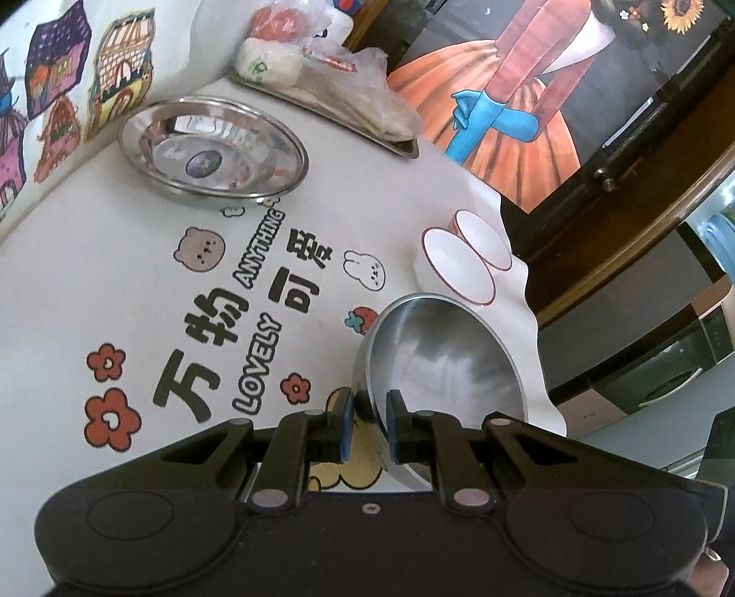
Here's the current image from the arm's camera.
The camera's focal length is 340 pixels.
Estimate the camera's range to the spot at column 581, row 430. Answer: 36.4 in
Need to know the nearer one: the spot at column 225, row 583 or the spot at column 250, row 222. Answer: the spot at column 225, row 583
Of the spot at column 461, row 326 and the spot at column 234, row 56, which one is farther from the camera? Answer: the spot at column 234, row 56
